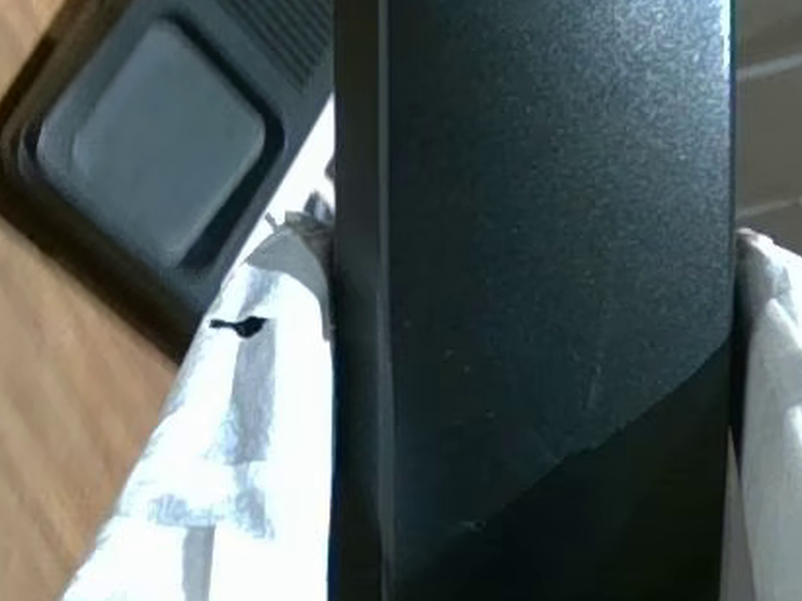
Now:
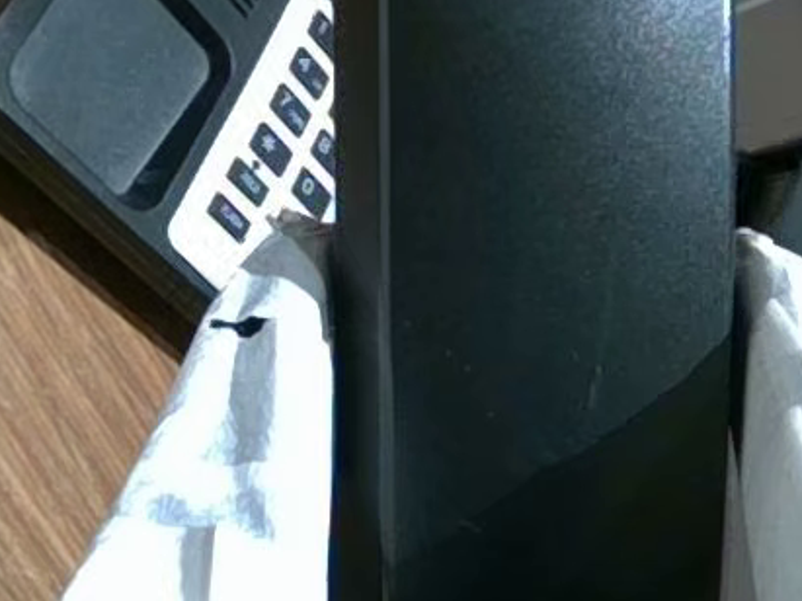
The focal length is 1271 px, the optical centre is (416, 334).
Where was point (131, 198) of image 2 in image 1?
[185, 263]
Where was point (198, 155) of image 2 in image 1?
[249, 221]
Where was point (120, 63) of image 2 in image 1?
[178, 135]
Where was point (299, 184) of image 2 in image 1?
hidden
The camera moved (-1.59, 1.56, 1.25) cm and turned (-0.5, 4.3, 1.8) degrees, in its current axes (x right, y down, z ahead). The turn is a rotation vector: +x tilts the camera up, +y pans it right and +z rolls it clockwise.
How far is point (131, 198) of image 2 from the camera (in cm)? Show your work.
Same point in image 1: (185, 263)
Lens distortion: small
Without the rotation = (185, 263) rotated by (0.5, -4.3, -1.8) degrees = (82, 260)
Disparity in y = 260 − 198 = 62 px
Pixels from centre = 260 − 334 = -74 px
Depth = (focal length × move down − pixels from centre × move ahead) / disparity = (1271 × 1.56 − (-74) × 1.25) / 62 = (1982.76 − (-92.5)) / 62 = 2075.26 / 62 = 33.5 cm
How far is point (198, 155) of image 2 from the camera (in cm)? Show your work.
Same point in image 1: (249, 221)
Lens distortion: small
Without the rotation = (249, 221) rotated by (0.5, -4.3, -1.8) degrees = (147, 215)
Disparity in y = 215 − 155 = 60 px
Pixels from centre = 215 − 334 = -119 px
Depth = (focal length × move down − pixels from centre × move ahead) / disparity = (1271 × 1.56 − (-119) × 1.25) / 60 = (1982.76 − (-148.75)) / 60 = 2131.51 / 60 = 35.5 cm
